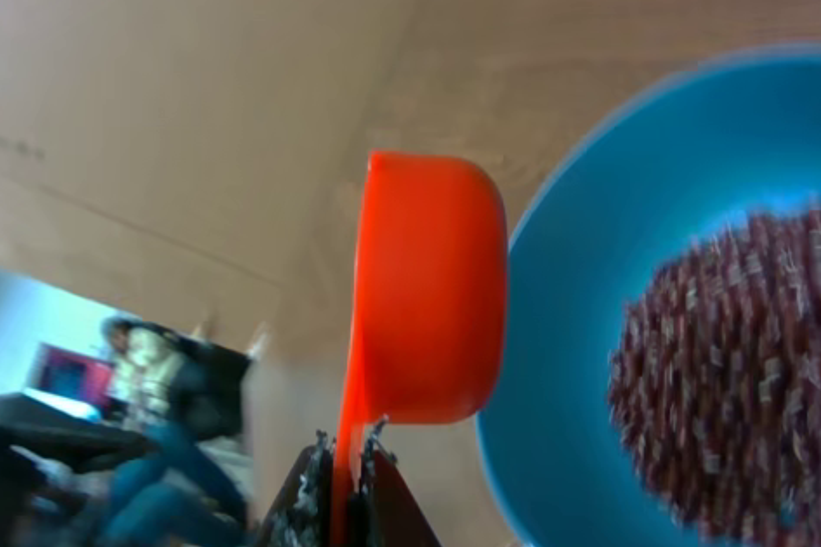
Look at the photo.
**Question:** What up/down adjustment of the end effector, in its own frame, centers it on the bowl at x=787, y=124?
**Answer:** up: 1.6 in

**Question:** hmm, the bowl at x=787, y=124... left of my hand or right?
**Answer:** right

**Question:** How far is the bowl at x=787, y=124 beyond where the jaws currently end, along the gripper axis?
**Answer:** 4.3 in

